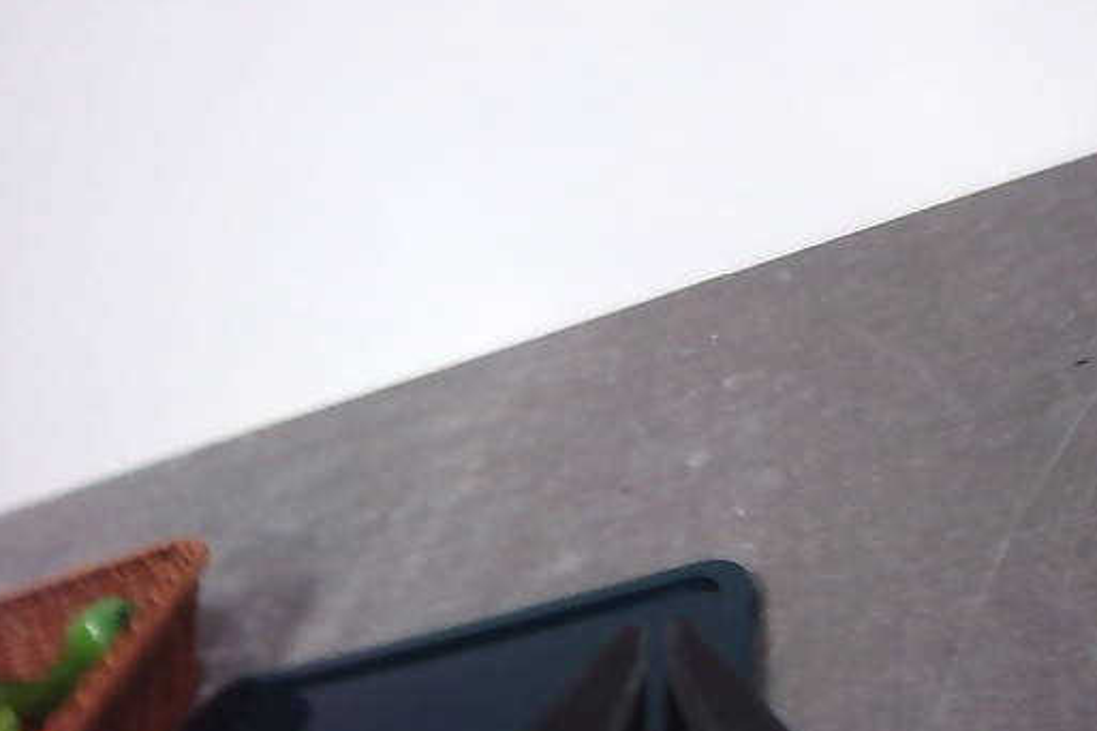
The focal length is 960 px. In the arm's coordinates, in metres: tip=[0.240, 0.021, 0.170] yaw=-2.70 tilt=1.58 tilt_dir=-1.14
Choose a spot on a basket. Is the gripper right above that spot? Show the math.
Basket: at (75, 721)
Going straight down, the gripper lands: below the picture
Error right in the picture ≈ -0.266 m
Error up in the picture ≈ 0.199 m
Picture right, in the arm's axes = (cos(yaw), sin(yaw)) = (cos(-2.70), sin(-2.70)) = (-0.904, -0.427)
Picture up, in the arm's axes = (-sin(yaw), cos(yaw)) = (0.427, -0.904)
Move = error right × picture right + error up × picture up = -0.266 × (-0.904, -0.427) + 0.199 × (0.427, -0.904) = (0.325, -0.066) m
Target = tip + move = (0.240, 0.021) + (0.325, -0.066) = (0.565, -0.045) m
Length of the move = √(0.325² + (-0.066)²) = 0.332 m
Lined up (within 0.02 m)? 0.332 ≥ 0.02, so no
